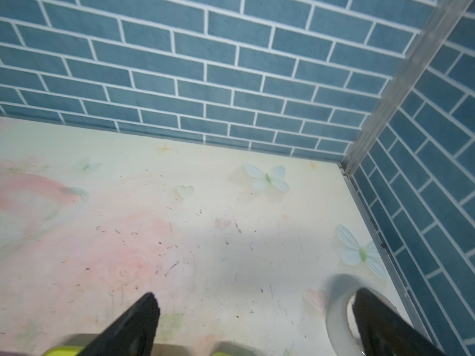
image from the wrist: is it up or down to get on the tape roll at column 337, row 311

Down.

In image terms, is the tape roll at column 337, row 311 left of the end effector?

No.

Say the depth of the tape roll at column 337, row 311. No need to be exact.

Approximately 31cm.

